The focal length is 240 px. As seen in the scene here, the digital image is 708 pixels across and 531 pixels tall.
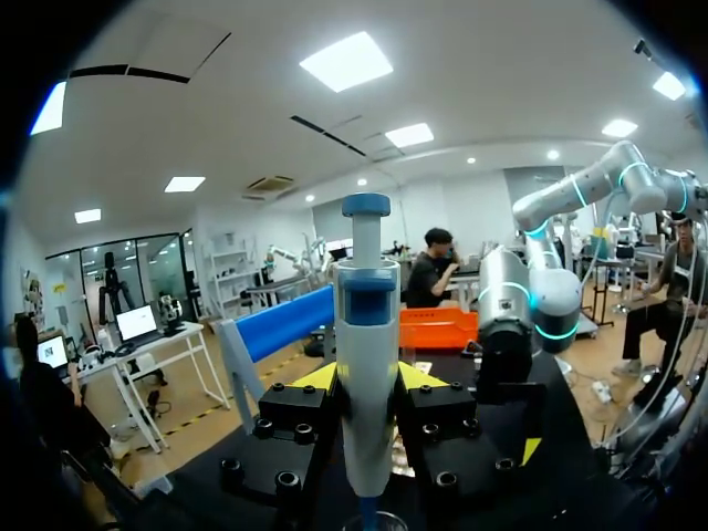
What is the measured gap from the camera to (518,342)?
239mm

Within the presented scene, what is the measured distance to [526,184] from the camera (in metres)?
4.246

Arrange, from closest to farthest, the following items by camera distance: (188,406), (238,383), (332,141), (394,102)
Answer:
(238,383) → (188,406) → (394,102) → (332,141)

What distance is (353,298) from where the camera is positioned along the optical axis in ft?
0.283

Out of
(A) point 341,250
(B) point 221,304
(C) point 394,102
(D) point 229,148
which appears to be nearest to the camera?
(C) point 394,102

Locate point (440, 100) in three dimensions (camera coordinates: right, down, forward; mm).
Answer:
(840, -1972, 1973)

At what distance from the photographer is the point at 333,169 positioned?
3.947m

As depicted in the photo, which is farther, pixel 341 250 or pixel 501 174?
pixel 341 250

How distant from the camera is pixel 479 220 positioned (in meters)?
4.859

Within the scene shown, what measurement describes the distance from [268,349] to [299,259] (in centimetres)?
281.7

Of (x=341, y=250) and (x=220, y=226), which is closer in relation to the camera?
(x=220, y=226)

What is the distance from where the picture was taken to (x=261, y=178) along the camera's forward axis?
139.79 inches

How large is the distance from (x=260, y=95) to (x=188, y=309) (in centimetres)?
516.8

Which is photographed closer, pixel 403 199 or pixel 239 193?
pixel 239 193

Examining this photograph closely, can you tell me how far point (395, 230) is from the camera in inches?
222.55

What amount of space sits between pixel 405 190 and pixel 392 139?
246.5 centimetres

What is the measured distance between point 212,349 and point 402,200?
5.005 metres

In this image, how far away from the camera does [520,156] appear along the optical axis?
11.462 feet

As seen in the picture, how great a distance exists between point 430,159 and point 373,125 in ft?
5.653

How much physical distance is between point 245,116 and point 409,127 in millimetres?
2027

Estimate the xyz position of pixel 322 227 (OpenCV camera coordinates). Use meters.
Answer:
(-1.232, -1.424, 6.577)

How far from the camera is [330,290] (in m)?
0.508

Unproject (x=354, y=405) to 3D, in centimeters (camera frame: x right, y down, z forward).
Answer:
(-0.5, 5.4, 8.9)
